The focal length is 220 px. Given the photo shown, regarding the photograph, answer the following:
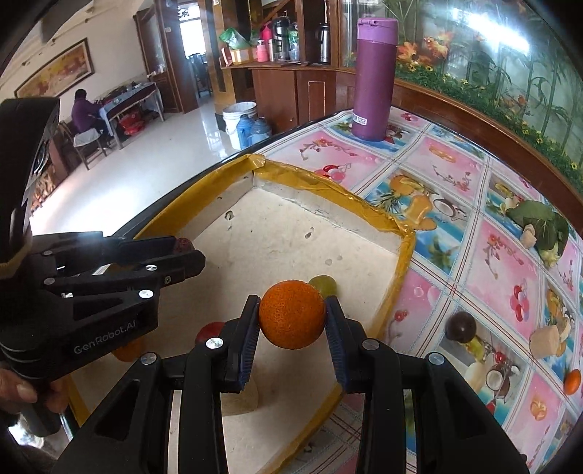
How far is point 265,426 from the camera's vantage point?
113mm

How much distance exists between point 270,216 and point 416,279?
0.15 m

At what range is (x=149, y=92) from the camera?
223.9 centimetres

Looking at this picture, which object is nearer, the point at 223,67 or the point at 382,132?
the point at 382,132

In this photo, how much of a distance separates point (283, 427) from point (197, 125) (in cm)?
298.0

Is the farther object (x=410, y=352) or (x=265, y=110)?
(x=265, y=110)

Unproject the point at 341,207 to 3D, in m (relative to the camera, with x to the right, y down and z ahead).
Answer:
(0.047, -0.032, 0.197)

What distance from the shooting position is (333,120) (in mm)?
361

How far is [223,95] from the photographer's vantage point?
170.9cm

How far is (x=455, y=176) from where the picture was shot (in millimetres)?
269

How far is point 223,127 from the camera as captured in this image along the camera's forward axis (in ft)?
6.70

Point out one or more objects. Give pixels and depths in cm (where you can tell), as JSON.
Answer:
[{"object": "pale beige chunk", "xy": [544, 341]}, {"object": "red round fruit", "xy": [209, 331], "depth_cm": 13.3}, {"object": "fruit-print tablecloth", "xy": [510, 262]}, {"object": "round orange tangerine", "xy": [293, 314], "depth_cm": 9.7}, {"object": "dark purple round fruit", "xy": [460, 326], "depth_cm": 12.6}]

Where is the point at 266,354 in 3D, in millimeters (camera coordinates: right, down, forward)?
(-16, 79, 147)

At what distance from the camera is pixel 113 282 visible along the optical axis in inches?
3.19

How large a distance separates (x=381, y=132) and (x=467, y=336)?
323 mm

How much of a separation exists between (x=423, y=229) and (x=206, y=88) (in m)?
4.61

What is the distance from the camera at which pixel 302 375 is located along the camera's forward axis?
5.33 inches

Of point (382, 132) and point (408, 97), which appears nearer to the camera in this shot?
point (382, 132)
